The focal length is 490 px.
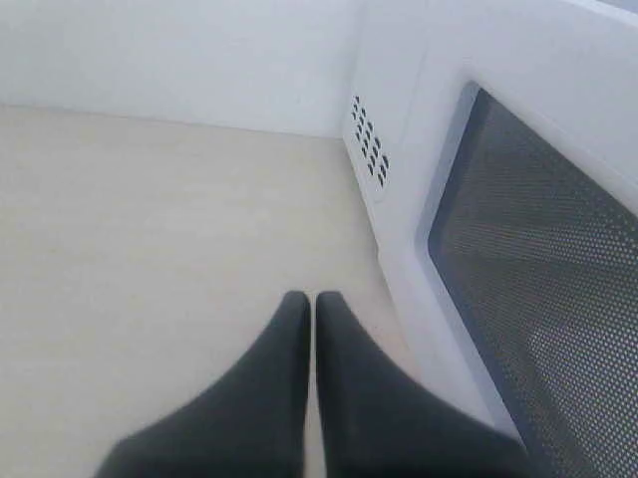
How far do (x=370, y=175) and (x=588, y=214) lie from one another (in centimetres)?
30.1

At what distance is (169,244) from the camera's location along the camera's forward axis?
0.441 m

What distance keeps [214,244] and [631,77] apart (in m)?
0.351

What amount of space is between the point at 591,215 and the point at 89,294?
34.1 centimetres

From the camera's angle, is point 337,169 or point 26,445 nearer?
point 26,445

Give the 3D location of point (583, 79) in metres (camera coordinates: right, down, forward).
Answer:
(0.106, -0.055, 0.197)

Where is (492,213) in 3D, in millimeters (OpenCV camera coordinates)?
(98, -2, 276)

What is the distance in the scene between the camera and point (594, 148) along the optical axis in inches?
7.54

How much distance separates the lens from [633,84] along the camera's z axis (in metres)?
0.172

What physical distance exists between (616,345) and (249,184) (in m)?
0.419

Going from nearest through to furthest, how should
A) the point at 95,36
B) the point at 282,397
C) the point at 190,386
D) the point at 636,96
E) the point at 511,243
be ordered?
the point at 282,397 < the point at 636,96 < the point at 511,243 < the point at 190,386 < the point at 95,36

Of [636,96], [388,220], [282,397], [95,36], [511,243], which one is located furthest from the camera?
[95,36]

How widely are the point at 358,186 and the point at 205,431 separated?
531 mm

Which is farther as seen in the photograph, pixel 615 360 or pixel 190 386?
pixel 190 386

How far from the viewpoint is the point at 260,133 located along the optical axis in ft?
2.210

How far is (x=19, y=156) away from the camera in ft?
1.750

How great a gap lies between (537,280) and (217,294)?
247mm

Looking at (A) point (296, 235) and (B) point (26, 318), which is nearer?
(B) point (26, 318)

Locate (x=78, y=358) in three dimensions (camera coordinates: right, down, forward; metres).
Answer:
(-0.158, 0.093, 0.327)

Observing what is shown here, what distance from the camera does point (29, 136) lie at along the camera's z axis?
57.5 cm

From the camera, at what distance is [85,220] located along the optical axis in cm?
45.4

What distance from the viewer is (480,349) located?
0.910ft

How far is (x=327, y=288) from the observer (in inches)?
16.45
